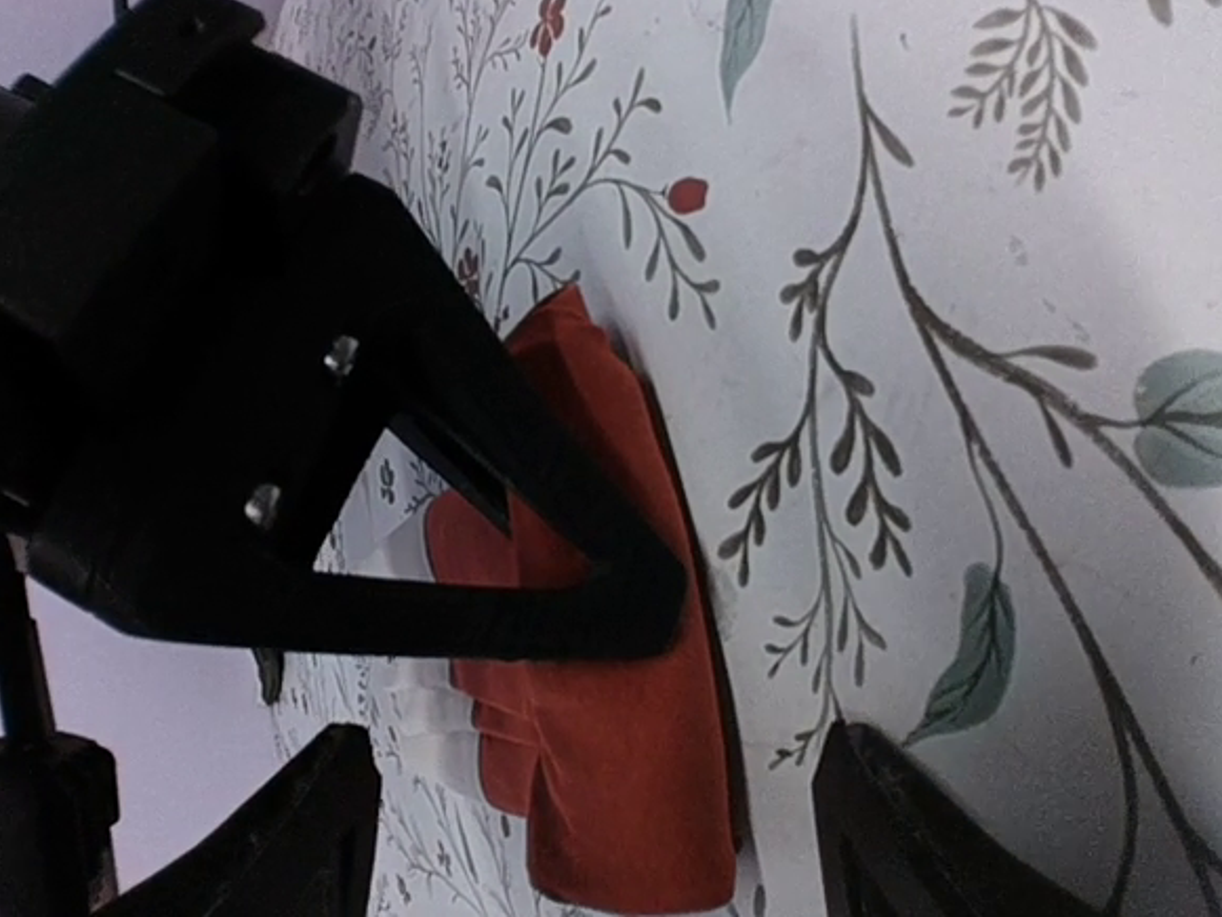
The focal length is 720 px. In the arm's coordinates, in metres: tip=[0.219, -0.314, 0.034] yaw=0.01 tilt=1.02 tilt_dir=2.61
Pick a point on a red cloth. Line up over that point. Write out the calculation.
Red cloth: at (604, 749)
Going straight down, the gripper lands at: (688, 733)
Error right in the picture: about -0.008 m
Error up in the picture: about -0.003 m
Picture right, in the arm's axes = (cos(yaw), sin(yaw)) = (cos(0.01), sin(0.01)) = (1.000, 0.010)
Picture up, in the arm's axes = (-sin(yaw), cos(yaw)) = (-0.010, 1.000)
Move = error right * picture right + error up * picture up = -0.008 * (1.000, 0.010) + (-0.003) * (-0.010, 1.000) = (-0.008, -0.003) m
Goal = tip + move = (0.219, -0.314) + (-0.008, -0.003) = (0.211, -0.317) m
Distance to move = sqrt((-0.008)^2 + (-0.003)^2) = 0.009 m
Lined up already (within 0.02 m)? 0.009 < 0.02, so yes
